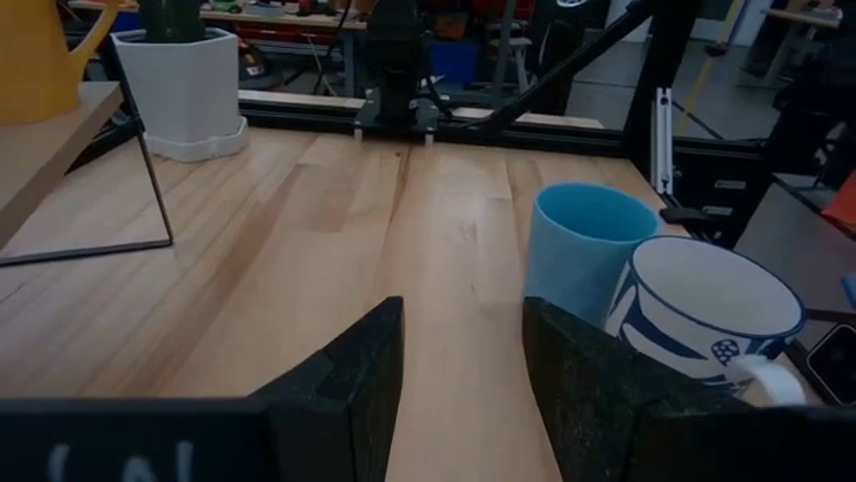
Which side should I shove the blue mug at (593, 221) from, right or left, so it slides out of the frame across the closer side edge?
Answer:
Left
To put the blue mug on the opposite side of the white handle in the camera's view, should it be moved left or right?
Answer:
Right
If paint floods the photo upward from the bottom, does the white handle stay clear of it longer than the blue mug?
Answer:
No
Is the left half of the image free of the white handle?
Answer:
Yes
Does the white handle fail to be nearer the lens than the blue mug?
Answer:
No
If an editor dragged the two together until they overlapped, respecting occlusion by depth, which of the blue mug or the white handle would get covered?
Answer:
The blue mug
